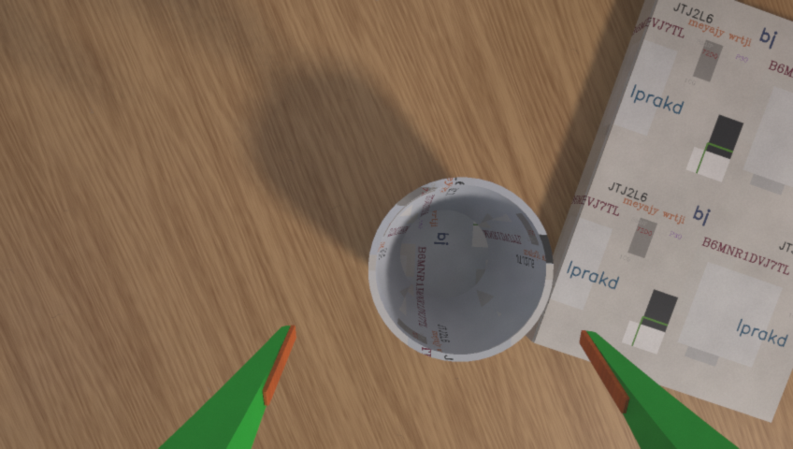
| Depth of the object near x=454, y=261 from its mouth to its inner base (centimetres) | 6 |
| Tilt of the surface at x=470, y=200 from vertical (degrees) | 13 |
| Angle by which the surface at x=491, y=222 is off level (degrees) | 74 |
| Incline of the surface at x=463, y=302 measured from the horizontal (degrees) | 72 |
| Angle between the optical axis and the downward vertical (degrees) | 3 |
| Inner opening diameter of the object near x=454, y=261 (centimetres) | 7 |
